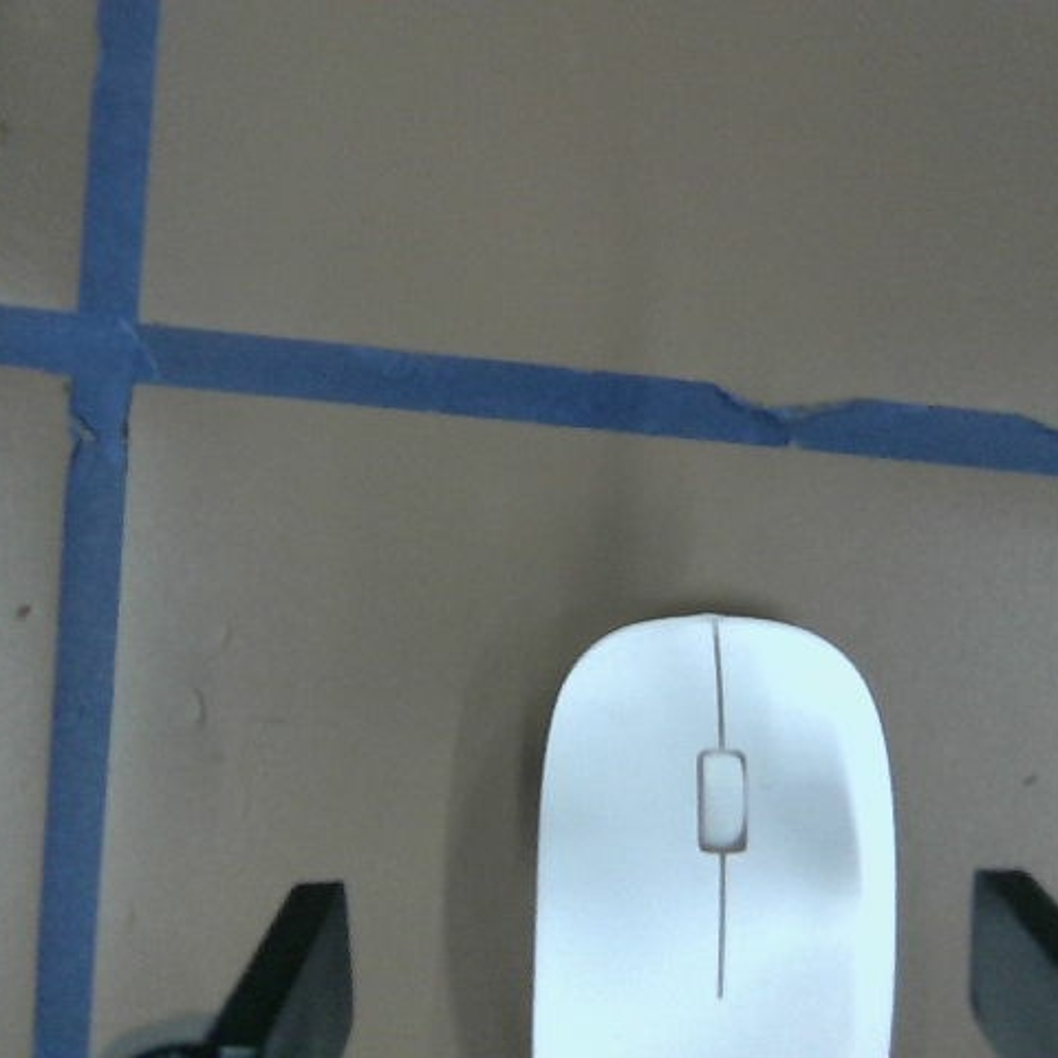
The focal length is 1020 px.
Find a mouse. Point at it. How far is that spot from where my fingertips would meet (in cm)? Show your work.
Where the fingertips would meet: at (655, 905), depth: about 16.0 cm
Mouse: at (717, 882), depth: about 16.5 cm
Ahead = object depth - fingertip depth = 16.5 - 16.0 = 0.5 cm
Right of the fingertips: about 1.0 cm
Down from the fingertips: about -0.2 cm
Total distance = sqrt(ahead^2 + right^2 + down^2) = sqrt(0.5^2 + 1.0^2 + (-0.2)^2) = 1.1 cm
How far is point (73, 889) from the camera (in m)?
0.18
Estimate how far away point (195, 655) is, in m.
0.18
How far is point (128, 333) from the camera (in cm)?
17.0
